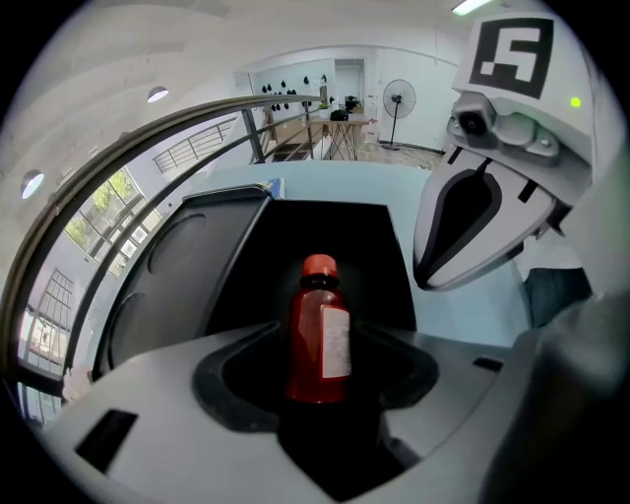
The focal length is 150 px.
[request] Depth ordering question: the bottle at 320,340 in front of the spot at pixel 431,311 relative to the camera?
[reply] Yes.
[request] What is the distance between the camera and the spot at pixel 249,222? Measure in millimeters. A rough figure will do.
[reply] 122 mm.
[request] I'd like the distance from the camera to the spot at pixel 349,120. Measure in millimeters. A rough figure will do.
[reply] 1142 mm.
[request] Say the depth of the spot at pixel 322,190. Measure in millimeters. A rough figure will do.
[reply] 278 mm.
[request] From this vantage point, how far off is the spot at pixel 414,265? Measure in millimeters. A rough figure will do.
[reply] 106 mm.
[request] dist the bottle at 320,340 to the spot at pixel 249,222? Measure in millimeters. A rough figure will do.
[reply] 107 mm.
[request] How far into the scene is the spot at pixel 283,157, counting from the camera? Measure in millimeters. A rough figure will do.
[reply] 2900 mm.
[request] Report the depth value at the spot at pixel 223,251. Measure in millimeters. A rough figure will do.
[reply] 105 mm.
